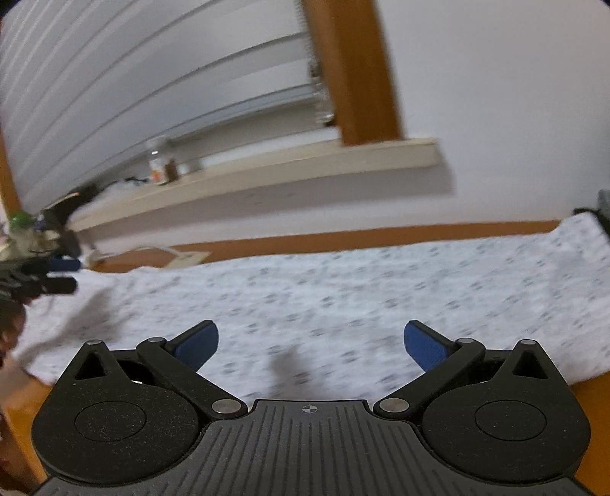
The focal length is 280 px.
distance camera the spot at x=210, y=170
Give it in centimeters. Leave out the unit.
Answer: 42.1
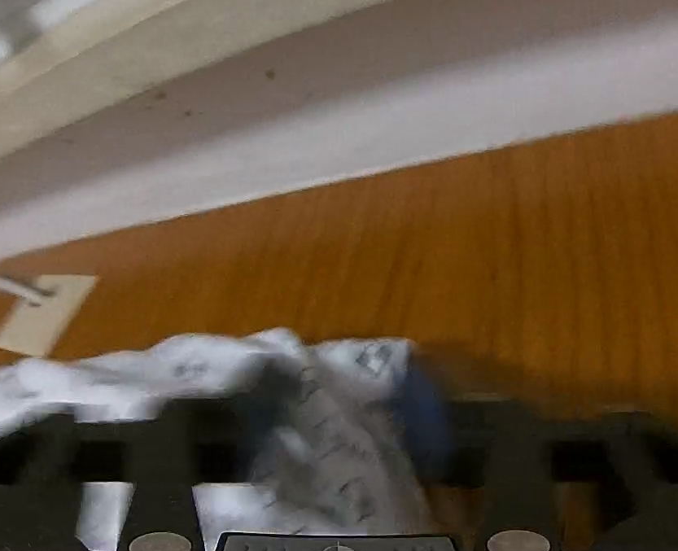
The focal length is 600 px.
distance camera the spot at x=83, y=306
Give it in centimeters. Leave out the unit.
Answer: 30.2
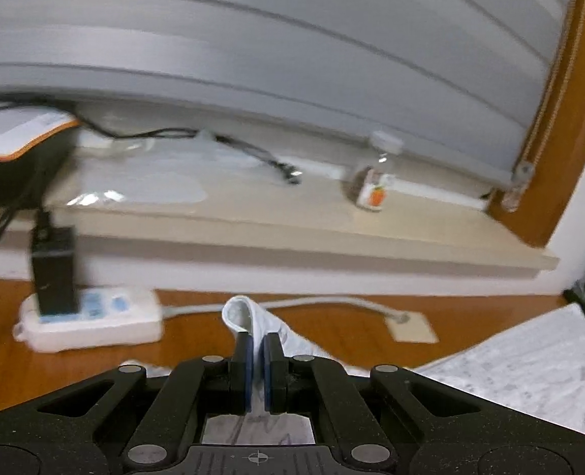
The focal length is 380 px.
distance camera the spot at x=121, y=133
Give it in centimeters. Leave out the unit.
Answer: 34.3
